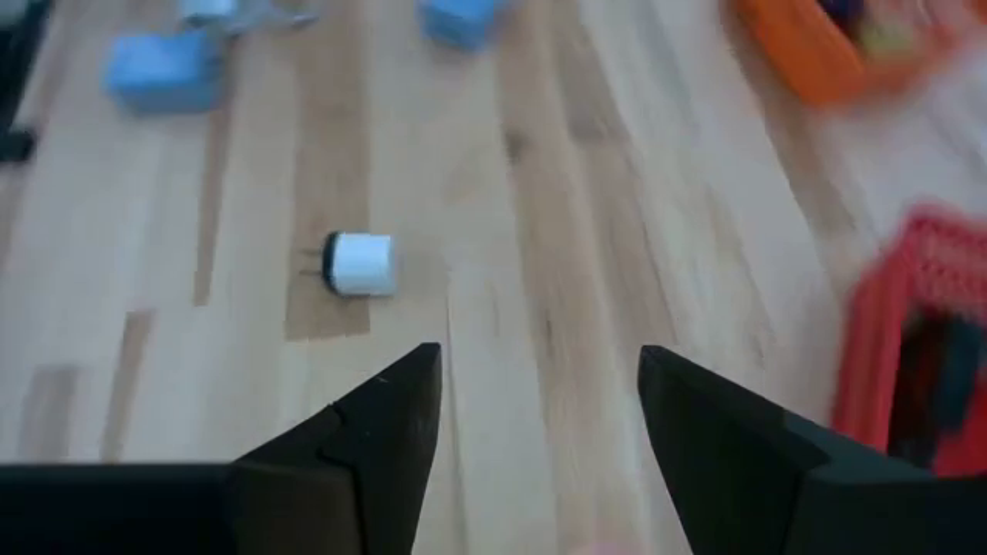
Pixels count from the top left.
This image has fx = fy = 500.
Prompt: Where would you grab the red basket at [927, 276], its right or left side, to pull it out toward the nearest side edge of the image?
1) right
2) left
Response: 1

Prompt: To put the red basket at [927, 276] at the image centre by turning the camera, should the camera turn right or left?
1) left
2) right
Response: 2

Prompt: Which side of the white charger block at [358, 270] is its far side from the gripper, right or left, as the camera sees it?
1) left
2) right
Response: 1

